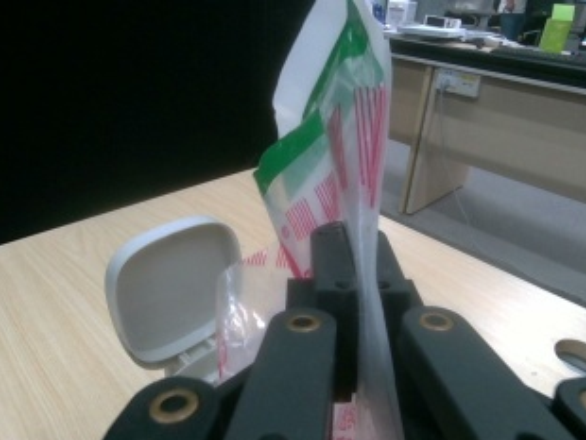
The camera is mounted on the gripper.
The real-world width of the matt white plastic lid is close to 76 mm.
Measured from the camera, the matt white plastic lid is 212 mm away.
